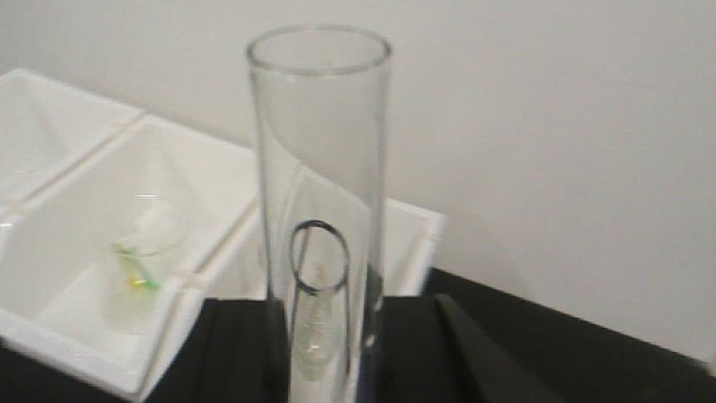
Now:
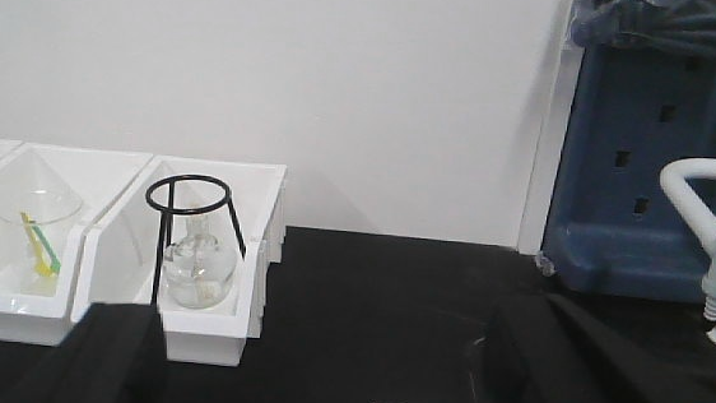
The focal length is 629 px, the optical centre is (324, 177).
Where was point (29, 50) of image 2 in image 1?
[174, 7]
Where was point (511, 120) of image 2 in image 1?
out of view
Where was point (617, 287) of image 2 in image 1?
out of view
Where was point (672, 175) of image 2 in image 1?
out of view
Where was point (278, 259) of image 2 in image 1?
hidden
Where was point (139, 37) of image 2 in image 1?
[305, 21]
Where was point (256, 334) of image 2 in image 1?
out of view
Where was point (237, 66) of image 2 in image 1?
[419, 84]
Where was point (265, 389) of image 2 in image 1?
out of view
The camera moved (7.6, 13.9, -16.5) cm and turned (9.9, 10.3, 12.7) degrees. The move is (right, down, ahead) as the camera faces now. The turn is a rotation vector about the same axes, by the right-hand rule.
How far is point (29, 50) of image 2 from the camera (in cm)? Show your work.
In image 1: (174, 7)
Lens distortion: small
Without the rotation = (174, 7) rotated by (-9.9, -10.3, -12.7) degrees = (31, 163)
Disparity in y = 163 − 50 = 113 px
Pixels from centre = 163 − 177 = -14 px
Depth = (focal length × move down − pixels from centre × move ahead) / disparity = (629 × 13.9 − (-14) × (-16.5)) / 113 = (8743.1 − 231) / 113 = 8512.1 / 113 = 75.3 cm
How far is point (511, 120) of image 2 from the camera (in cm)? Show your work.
In image 1: out of view, so can't triangulate
Estimated depth ≈ 73.5 cm
